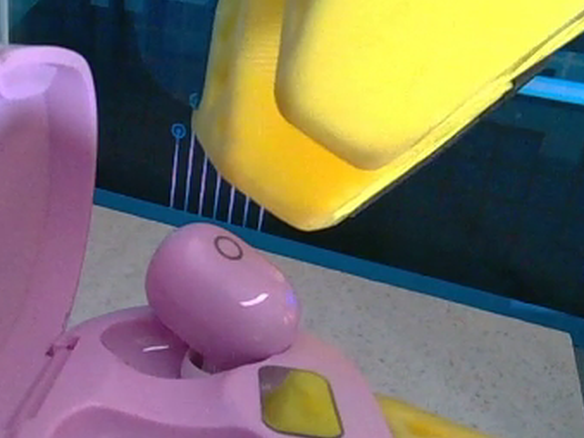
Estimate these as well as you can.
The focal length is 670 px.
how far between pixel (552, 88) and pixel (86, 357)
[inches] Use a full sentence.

A string stretched from pixel (552, 88) to pixel (86, 357) would measure 24.7 in.

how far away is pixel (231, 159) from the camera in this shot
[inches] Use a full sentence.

In camera coordinates, pixel (231, 159) has a depth of 3.6 in.

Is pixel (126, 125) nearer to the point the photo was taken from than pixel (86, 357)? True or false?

false

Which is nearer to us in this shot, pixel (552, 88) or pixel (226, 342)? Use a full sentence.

From the camera's viewpoint, the closer of pixel (552, 88) and pixel (226, 342) is pixel (226, 342).

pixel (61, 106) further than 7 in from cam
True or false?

false

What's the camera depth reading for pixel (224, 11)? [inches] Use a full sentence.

The range from the camera to pixel (224, 11) is 5.1 in.

